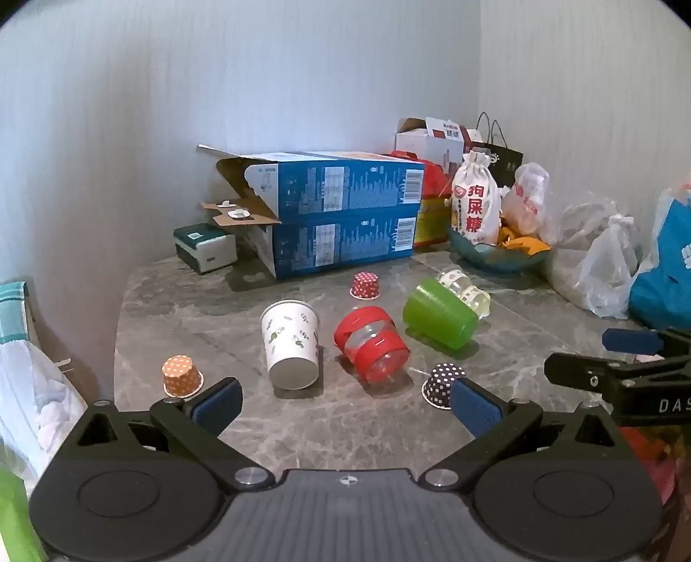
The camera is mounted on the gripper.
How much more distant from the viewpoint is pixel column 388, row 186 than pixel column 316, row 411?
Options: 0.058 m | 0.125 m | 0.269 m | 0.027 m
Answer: 0.269 m
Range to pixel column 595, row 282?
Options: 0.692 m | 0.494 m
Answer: 0.494 m
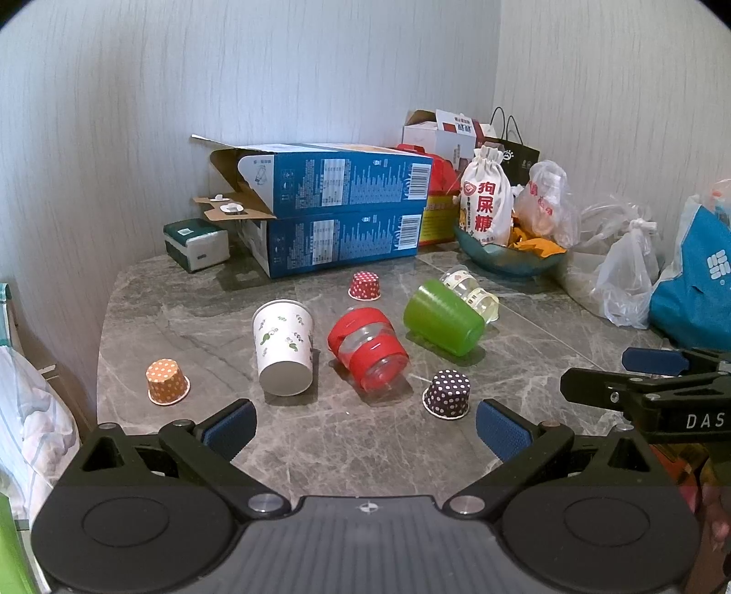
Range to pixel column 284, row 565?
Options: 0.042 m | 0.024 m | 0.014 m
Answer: 0.042 m
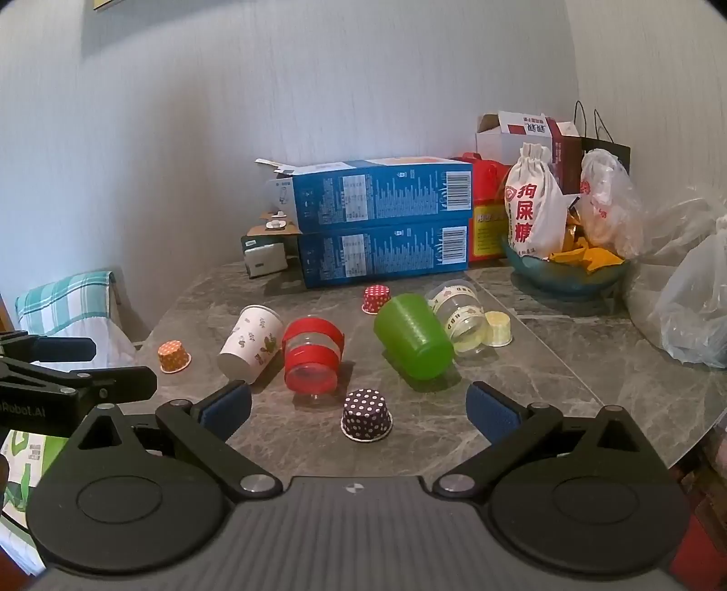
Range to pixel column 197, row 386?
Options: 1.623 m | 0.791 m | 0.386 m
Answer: 0.386 m
